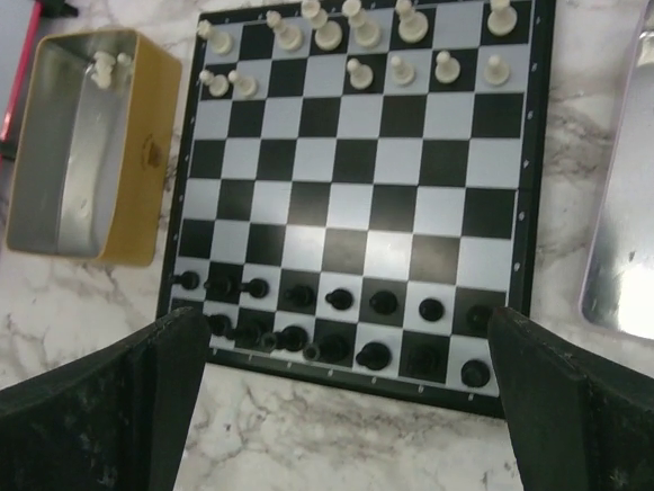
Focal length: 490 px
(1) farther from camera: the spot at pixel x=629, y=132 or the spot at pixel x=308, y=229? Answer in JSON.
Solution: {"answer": "spot at pixel x=308, y=229"}
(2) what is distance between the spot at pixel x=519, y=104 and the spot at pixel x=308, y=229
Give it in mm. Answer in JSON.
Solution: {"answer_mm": 164}
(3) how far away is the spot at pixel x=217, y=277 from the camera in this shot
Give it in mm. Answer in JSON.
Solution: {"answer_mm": 379}
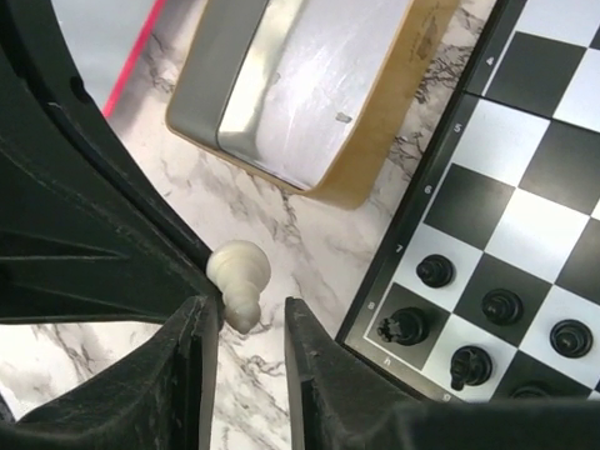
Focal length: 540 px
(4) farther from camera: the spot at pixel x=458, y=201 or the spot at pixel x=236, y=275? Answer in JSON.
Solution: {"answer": "spot at pixel x=458, y=201"}
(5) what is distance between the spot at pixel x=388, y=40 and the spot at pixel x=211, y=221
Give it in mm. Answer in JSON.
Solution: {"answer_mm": 152}
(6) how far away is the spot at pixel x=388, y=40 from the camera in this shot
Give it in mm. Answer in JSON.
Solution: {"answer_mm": 299}
